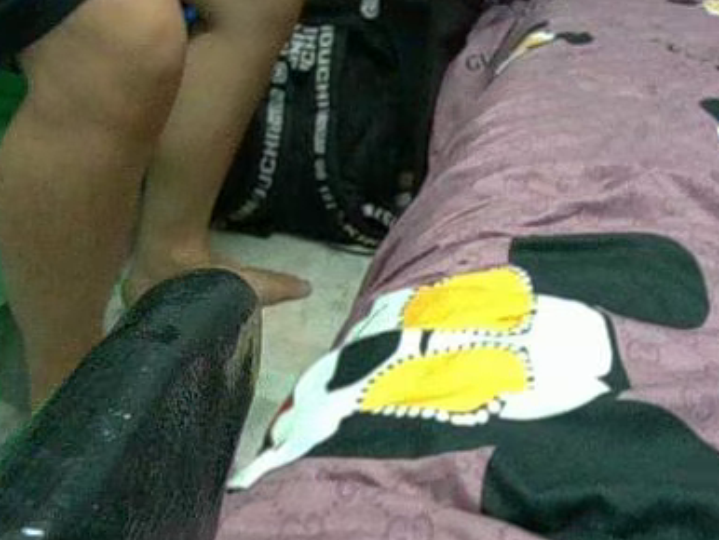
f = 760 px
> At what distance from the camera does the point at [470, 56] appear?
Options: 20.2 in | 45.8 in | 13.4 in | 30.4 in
45.8 in
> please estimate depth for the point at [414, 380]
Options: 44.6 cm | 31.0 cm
31.0 cm
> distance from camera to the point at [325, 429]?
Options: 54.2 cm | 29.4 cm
29.4 cm
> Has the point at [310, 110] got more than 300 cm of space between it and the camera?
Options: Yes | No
No
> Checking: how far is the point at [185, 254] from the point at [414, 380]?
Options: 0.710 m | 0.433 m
0.710 m
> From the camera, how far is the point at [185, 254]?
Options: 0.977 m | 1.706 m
0.977 m
